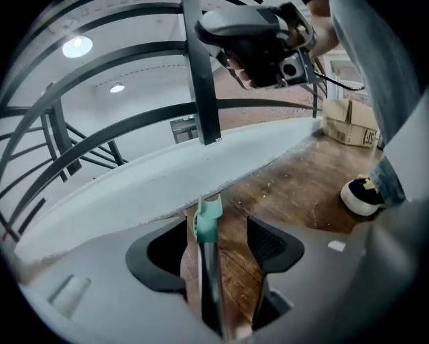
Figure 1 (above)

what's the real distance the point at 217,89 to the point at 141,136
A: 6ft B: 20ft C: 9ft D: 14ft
D
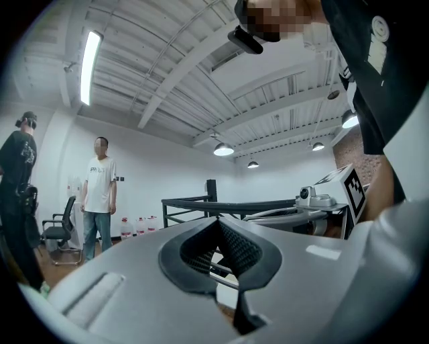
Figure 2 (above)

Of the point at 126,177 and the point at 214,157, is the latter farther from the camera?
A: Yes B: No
A
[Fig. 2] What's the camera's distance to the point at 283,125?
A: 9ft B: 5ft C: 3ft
A
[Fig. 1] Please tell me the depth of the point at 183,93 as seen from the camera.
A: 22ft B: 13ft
B
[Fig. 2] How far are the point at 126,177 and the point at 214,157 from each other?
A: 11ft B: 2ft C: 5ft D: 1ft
A
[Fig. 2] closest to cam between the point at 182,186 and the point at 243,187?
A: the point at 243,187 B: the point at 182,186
B
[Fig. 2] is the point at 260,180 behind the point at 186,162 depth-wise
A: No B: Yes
B
